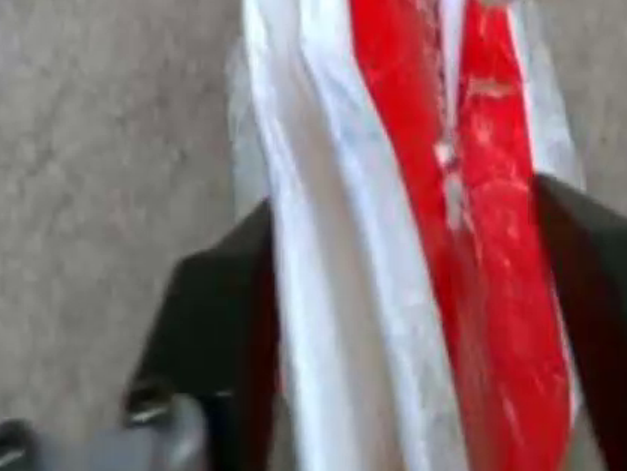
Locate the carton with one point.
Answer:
(389,120)

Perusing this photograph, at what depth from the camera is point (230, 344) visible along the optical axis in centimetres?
8.8

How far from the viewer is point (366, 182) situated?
9.7cm

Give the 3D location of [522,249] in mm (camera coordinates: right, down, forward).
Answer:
(37, 2, 129)

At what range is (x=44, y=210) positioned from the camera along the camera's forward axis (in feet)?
0.61

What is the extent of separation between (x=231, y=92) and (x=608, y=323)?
116mm

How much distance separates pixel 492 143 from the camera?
136mm

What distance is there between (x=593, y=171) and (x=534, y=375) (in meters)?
0.07

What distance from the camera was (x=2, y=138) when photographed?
19.5 centimetres

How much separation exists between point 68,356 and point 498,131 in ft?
0.34

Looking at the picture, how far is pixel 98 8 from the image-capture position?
0.20m

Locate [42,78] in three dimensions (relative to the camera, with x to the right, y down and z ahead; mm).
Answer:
(-71, -31, 199)

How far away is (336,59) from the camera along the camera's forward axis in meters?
0.10

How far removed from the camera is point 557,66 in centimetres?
18.2
